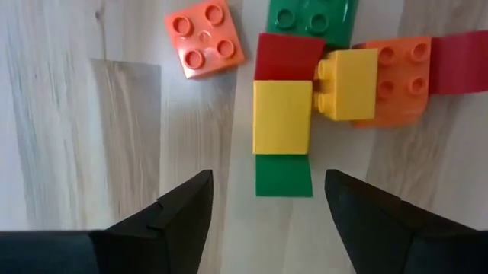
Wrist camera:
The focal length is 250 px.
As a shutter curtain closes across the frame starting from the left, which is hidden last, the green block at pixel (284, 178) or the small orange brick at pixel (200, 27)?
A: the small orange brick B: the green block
B: the green block
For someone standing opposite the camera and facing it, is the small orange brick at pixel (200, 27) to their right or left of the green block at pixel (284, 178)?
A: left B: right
B: right
